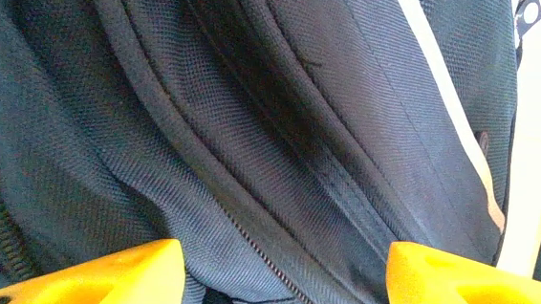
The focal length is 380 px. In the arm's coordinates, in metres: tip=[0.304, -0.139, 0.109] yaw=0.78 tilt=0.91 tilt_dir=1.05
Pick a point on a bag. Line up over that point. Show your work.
Bag: pixel (215, 70)
Going straight down, the gripper lands at: (261, 245)
Gap right in the picture: about -0.004 m
Gap up in the picture: about 0.045 m
Picture right, in the arm's axes = (cos(yaw), sin(yaw)) = (cos(0.78), sin(0.78)) = (0.711, 0.703)
Picture up, in the arm's axes = (-sin(yaw), cos(yaw)) = (-0.703, 0.711)
Move = gap right * picture right + gap up * picture up = -0.004 * (0.711, 0.703) + 0.045 * (-0.703, 0.711) = (-0.034, 0.029) m
Target = tip + move = (0.304, -0.139) + (-0.034, 0.029) = (0.270, -0.110) m
Distance to move = sqrt((-0.034)^2 + 0.029^2) = 0.045 m
Lined up to begin with (within 0.02 m)? 0.045 >= 0.02, so no
